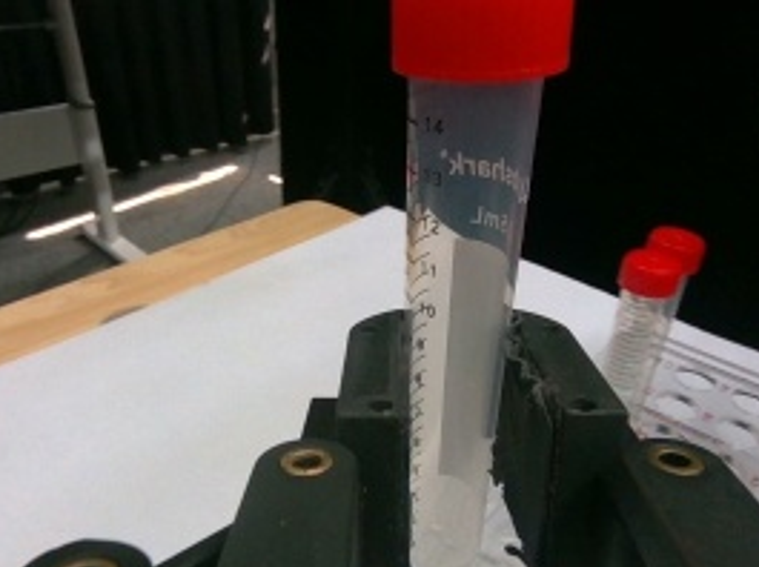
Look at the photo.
the red screw cap @ (651, 270) z-depth	9 inches.
